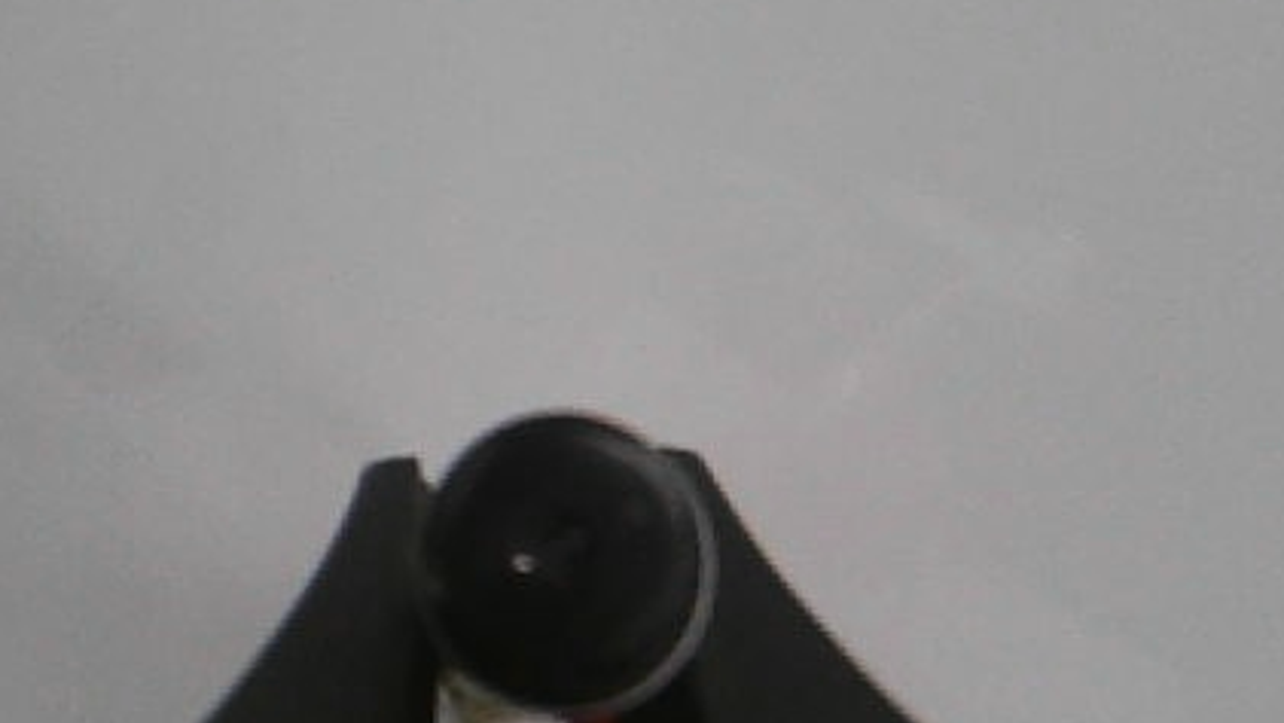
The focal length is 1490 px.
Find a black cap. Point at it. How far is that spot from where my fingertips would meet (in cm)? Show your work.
Where the fingertips would meet: pixel (545, 571), depth ≈ 11.7 cm
Black cap: pixel (568, 547), depth ≈ 7.7 cm
Ahead = object depth - fingertip depth = 7.7 - 11.7 = -4.0 cm
Right of the fingertips ≈ 0.1 cm
Down from the fingertips ≈ -1.2 cm
Distance = sqrt(ahead^2 + right^2 + down^2) = sqrt((-4.0)^2 + 0.1^2 + (-1.2)^2) = 4.2 cm
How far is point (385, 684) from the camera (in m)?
0.081
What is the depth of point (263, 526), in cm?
22.1
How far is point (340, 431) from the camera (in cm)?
21.9
